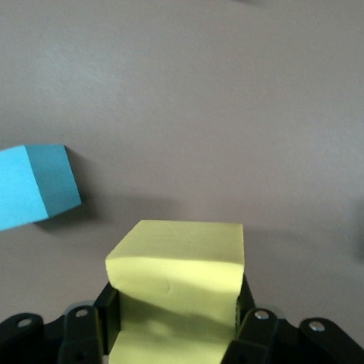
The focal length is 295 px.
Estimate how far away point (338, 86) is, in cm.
26.0
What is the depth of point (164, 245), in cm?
14.3
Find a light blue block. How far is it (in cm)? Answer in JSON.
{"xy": [17, 186], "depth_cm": 22.5}
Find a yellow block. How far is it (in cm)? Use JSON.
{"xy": [177, 281], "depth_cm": 12.8}
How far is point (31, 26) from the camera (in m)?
0.269
